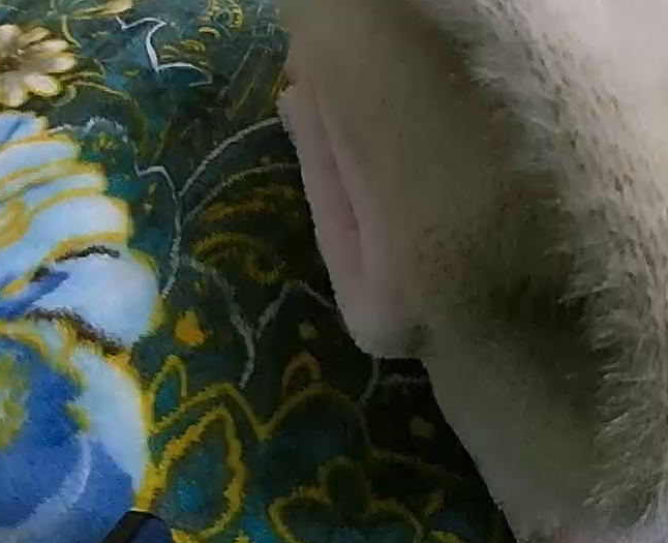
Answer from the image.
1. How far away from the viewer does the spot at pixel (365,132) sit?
Roughly 4.5 inches.
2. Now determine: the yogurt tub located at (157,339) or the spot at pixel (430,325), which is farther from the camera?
Not in frame.
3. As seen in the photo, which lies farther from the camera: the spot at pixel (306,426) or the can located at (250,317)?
Not in this picture.
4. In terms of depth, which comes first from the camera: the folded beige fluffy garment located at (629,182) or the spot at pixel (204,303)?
The folded beige fluffy garment located at (629,182).
